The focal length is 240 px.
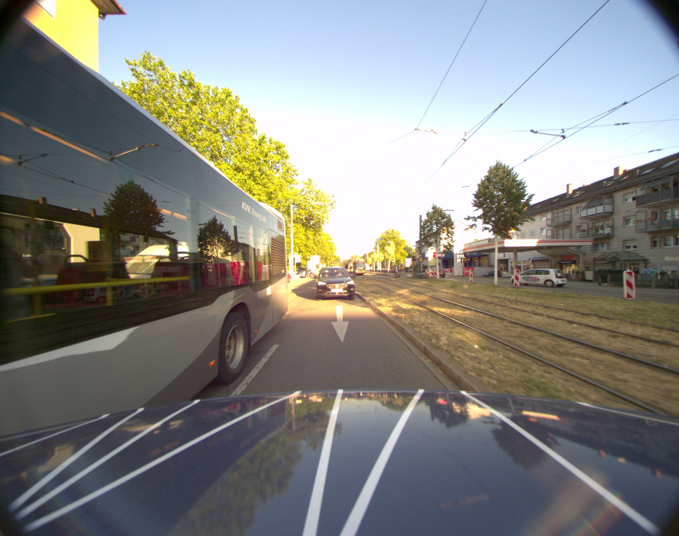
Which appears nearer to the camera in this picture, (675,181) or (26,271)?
(26,271)

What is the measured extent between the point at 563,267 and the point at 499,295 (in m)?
39.0

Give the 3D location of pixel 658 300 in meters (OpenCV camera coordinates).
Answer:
(16.43, 1.53, 12.33)

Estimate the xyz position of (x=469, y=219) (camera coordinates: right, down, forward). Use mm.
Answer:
(8804, -3494, 16309)

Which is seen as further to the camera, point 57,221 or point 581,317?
point 581,317

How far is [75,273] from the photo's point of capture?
3196 mm

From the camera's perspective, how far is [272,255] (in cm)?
545

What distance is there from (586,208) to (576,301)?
116ft

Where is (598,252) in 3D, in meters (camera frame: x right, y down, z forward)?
(36.05, -2.47, 33.30)

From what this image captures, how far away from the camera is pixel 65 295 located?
3.16m

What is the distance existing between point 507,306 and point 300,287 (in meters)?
15.4

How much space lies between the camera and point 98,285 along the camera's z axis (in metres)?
3.21

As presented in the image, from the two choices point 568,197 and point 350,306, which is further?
point 568,197

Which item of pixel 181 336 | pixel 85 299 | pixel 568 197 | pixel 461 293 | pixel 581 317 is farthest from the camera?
pixel 568 197

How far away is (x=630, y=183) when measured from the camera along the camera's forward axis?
29483 millimetres

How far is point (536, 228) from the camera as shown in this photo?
4414 centimetres

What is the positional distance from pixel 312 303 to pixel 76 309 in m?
8.56

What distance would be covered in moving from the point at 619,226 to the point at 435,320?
40648 millimetres

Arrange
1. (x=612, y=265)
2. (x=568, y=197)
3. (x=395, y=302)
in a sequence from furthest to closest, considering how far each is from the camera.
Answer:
(x=568, y=197)
(x=612, y=265)
(x=395, y=302)

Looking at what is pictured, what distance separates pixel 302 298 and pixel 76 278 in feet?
34.9

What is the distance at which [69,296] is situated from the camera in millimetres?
3174

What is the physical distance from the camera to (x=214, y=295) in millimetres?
3133

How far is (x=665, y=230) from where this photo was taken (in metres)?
25.3
